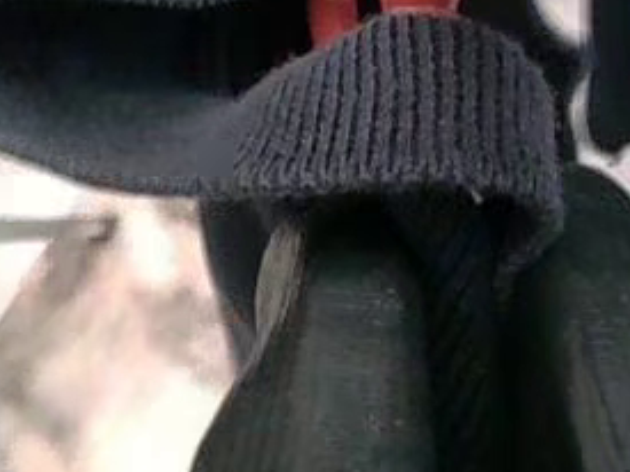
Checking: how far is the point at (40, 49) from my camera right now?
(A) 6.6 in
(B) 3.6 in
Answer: (B) 3.6 in
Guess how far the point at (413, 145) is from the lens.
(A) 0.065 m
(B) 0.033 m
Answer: (A) 0.065 m
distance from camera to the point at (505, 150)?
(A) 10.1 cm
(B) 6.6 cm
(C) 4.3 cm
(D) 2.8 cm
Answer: (B) 6.6 cm
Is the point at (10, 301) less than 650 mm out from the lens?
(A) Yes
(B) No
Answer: (B) No
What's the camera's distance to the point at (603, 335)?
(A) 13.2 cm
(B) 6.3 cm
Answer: (B) 6.3 cm
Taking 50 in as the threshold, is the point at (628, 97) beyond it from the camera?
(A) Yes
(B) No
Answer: (B) No
